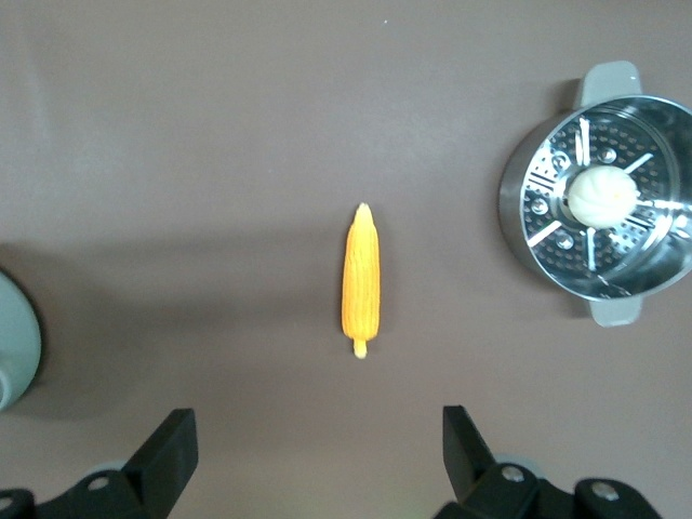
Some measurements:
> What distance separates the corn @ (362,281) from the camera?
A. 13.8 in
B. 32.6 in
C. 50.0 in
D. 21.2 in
D. 21.2 in
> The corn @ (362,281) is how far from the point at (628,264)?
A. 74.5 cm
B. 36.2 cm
B. 36.2 cm
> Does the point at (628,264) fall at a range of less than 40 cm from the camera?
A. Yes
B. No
B. No
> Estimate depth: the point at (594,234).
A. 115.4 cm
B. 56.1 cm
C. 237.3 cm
B. 56.1 cm
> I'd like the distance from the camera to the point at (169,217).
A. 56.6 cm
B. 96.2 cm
A. 56.6 cm
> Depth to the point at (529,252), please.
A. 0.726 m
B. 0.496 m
B. 0.496 m
